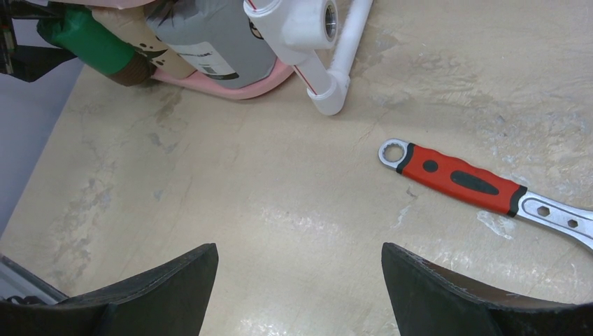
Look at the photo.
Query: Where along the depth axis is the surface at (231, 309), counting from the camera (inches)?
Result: 13.5in
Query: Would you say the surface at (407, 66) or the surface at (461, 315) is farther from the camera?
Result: the surface at (407, 66)
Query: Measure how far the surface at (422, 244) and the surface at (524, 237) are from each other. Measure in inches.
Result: 3.3in
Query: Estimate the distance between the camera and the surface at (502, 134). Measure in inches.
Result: 11.5in
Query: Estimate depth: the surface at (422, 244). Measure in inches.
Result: 11.4in
